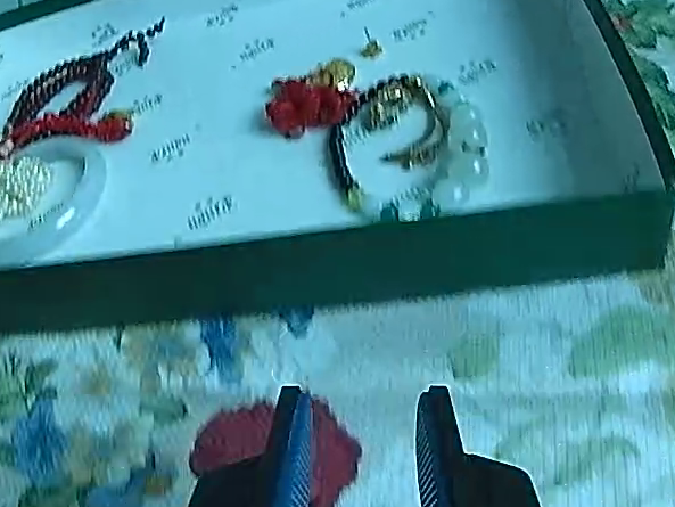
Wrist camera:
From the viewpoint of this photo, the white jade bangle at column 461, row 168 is 9.1 inches away.
